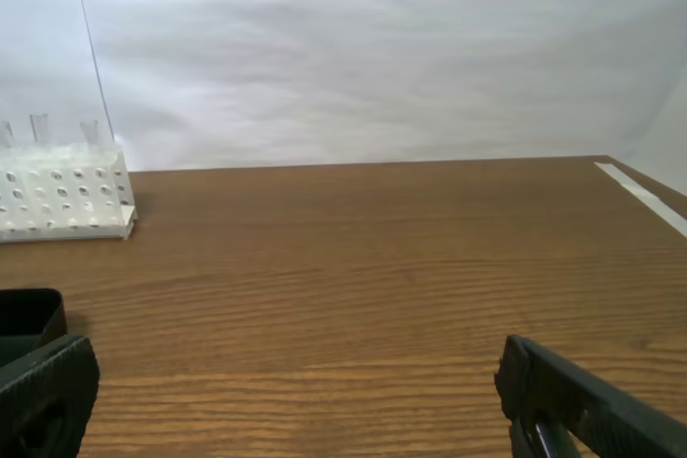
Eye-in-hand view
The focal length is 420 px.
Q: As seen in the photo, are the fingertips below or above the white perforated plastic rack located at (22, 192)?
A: below
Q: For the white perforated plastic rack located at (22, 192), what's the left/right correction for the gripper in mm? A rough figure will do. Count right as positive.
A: -298
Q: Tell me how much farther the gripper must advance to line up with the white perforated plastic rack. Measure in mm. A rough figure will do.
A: 284
